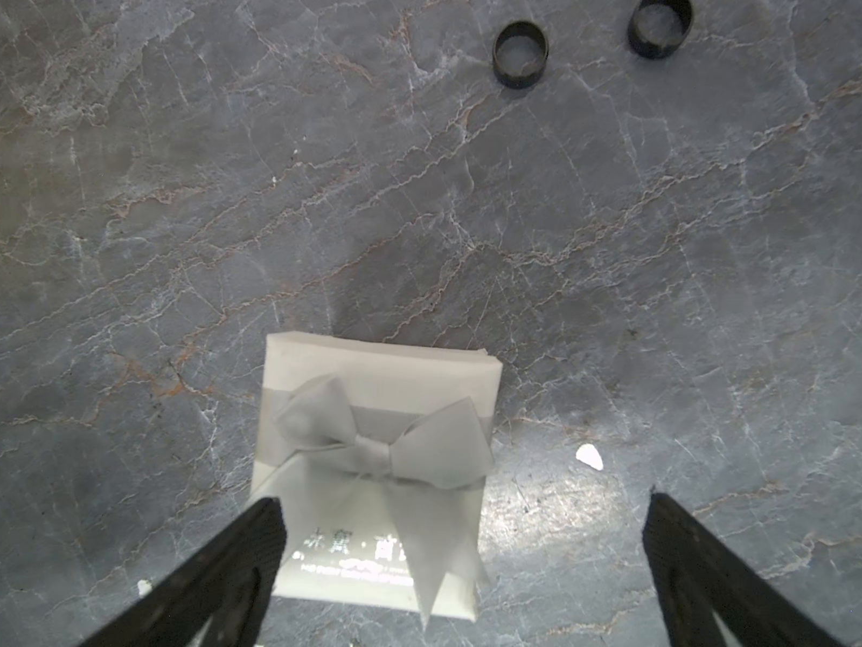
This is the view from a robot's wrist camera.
Is 1.1 in more than the distance from the fingertips to the bow?
Yes.
